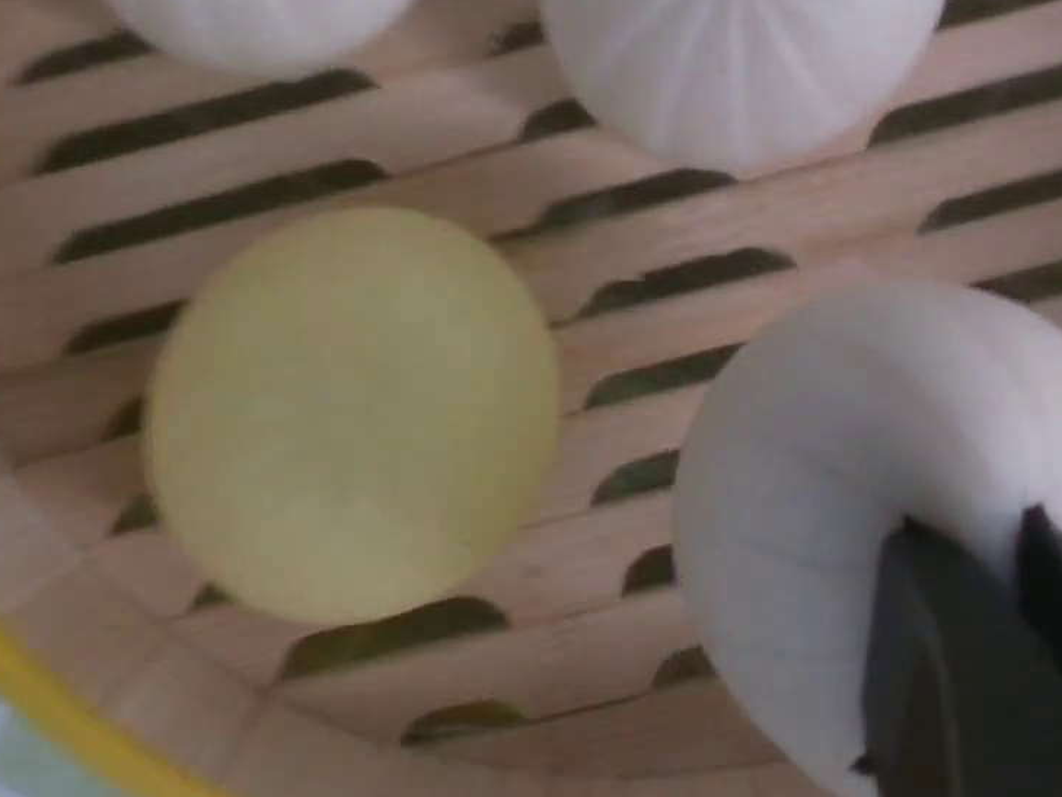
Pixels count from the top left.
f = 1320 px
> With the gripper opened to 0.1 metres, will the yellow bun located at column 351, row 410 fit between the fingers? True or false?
True.
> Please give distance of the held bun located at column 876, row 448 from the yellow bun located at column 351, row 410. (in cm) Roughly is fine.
7
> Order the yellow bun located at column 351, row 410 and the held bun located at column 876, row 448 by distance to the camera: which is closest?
held bun
